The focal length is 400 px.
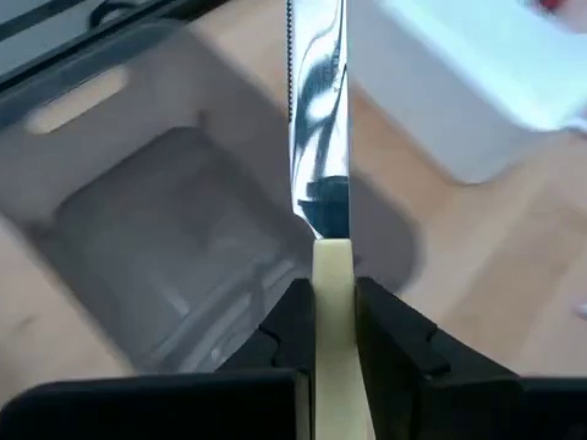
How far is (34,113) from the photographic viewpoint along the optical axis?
0.910 ft

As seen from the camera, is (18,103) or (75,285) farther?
(18,103)

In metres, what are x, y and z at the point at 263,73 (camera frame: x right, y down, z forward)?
(-0.024, -0.116, 0.316)

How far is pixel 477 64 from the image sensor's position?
1.140 ft

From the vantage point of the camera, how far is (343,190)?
104 mm

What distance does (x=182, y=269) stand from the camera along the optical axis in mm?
246

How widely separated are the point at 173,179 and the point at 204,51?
117mm

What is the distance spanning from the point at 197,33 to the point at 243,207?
0.527 ft

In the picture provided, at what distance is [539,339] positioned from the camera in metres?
0.254

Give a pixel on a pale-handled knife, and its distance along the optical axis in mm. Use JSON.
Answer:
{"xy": [321, 147], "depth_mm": 106}

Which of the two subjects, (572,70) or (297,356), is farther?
(572,70)

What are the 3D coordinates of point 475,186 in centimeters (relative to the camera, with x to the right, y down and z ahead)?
(13.7, -2.5, 29.7)

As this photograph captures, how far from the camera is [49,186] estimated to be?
0.257m

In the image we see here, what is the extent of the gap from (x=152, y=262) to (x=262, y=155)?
0.345 ft

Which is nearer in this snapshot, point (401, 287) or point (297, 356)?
point (297, 356)

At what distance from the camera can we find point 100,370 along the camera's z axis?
21.8 cm

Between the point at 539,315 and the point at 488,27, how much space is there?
0.782 feet

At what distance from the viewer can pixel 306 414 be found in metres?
0.043
